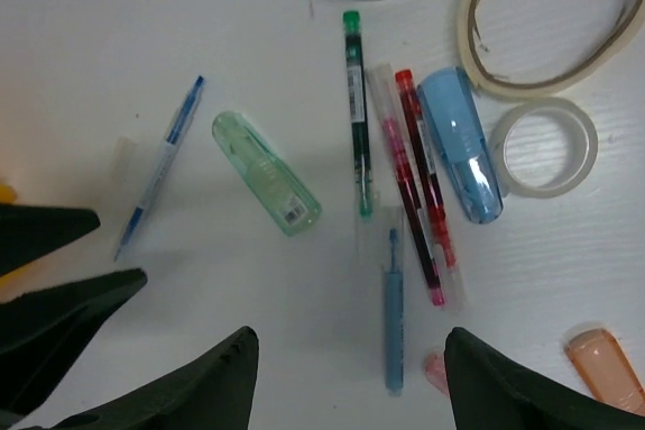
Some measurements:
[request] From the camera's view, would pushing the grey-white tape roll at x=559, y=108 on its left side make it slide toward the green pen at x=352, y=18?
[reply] no
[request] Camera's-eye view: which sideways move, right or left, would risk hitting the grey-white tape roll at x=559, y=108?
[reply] right
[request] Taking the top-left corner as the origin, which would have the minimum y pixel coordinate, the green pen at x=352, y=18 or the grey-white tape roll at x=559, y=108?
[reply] the green pen
